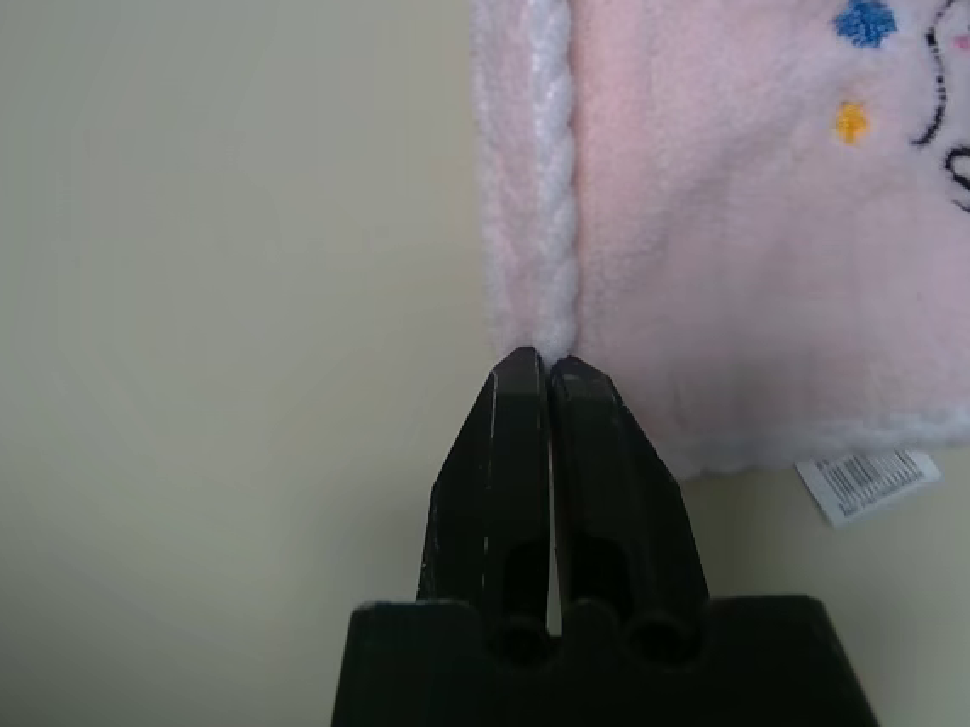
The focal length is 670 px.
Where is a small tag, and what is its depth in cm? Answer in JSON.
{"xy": [865, 479], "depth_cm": 14.0}
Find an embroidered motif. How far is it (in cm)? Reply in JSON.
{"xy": [965, 43], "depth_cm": 12.2}
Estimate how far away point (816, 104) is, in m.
0.12
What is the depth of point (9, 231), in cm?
14.0
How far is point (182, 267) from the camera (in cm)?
14.1
